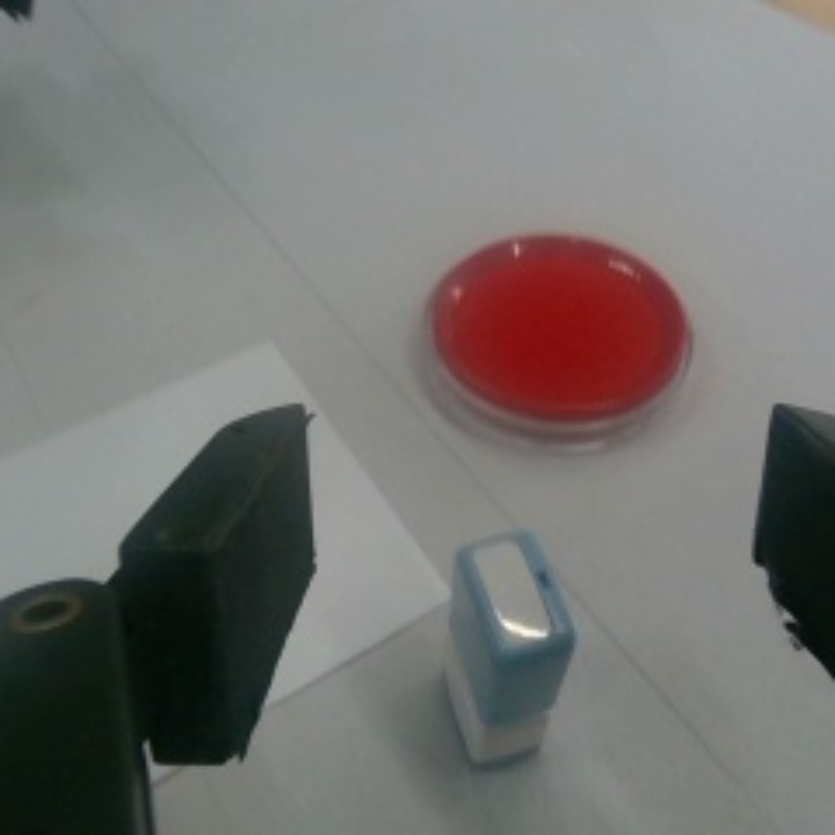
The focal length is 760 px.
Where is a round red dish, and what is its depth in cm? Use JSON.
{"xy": [558, 325], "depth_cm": 22.9}
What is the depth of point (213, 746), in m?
0.074
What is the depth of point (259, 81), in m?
0.338
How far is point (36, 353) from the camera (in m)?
0.237
